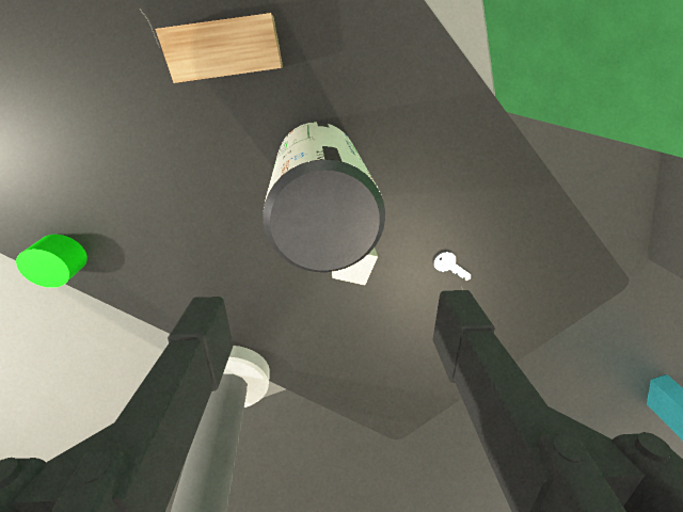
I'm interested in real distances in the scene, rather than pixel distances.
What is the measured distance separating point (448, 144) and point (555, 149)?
4.178 ft

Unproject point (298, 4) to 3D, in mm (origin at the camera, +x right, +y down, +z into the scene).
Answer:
(-29, -170, 224)

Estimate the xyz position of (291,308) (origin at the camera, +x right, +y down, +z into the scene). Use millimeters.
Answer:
(-53, 57, 357)

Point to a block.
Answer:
(221, 47)

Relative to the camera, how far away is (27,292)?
1.037 feet

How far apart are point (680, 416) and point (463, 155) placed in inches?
108.91

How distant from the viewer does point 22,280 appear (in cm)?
30.9

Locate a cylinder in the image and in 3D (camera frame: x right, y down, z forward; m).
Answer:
(51, 260), at (-0.239, 0.004, 0.273)

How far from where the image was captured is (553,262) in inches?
14.16

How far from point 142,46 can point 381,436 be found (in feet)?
7.768

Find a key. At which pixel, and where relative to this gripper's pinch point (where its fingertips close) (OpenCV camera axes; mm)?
(449, 264), offset (115, -13, 235)

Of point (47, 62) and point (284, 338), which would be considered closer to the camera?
point (47, 62)

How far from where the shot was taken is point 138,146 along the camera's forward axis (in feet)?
0.852

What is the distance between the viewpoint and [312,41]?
23.6 cm

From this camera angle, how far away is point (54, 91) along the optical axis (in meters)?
0.236

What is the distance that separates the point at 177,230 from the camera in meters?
0.299

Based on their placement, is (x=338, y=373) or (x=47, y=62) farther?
(x=338, y=373)

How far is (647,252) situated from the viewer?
1.581m

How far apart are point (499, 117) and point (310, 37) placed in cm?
16.4

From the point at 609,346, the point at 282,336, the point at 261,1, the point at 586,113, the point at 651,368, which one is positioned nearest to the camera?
the point at 261,1

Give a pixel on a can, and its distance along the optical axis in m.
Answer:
[321,202], 0.169 m
